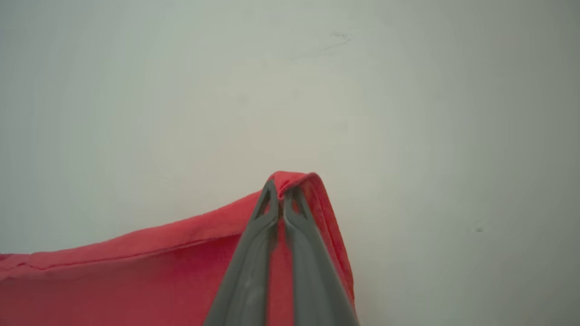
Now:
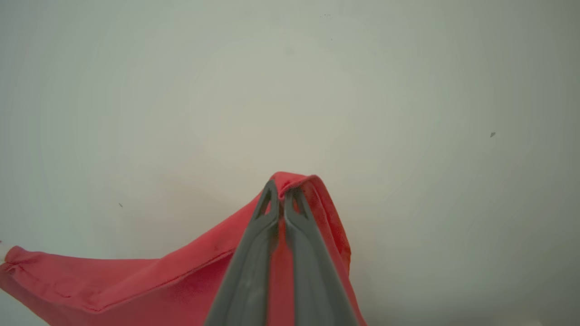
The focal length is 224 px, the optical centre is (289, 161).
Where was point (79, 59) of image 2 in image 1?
[127, 128]
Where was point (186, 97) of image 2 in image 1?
[215, 169]
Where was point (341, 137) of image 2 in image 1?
[347, 214]
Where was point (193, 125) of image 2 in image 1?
[218, 192]
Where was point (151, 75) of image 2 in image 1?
[188, 149]
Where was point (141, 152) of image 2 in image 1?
[169, 211]
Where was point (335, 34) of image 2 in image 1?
[346, 130]
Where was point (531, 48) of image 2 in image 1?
[516, 149]
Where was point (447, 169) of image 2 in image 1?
[443, 250]
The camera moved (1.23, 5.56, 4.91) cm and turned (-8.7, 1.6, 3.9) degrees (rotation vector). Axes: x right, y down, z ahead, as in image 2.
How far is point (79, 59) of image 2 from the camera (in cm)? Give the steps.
Match in image 1: (127, 128)
Lens distortion: too large to triangulate
Estimated depth: about 31.0 cm
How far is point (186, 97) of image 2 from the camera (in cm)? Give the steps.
Match in image 1: (215, 169)
Lens distortion: small
Without the rotation = (215, 169) rotated by (8.7, -1.6, -3.9) degrees = (207, 140)
Shift in y = 140 - 97 = 43 px
Pixels from centre = 140 - 161 = -21 px
Depth = (focal length * move down - pixels from centre * move ahead) / shift = (224 * 5.56 - (-21) * 4.91) / 43 = (1245.44 - (-103.11)) / 43 = 1348.55 / 43 = 31.4 cm
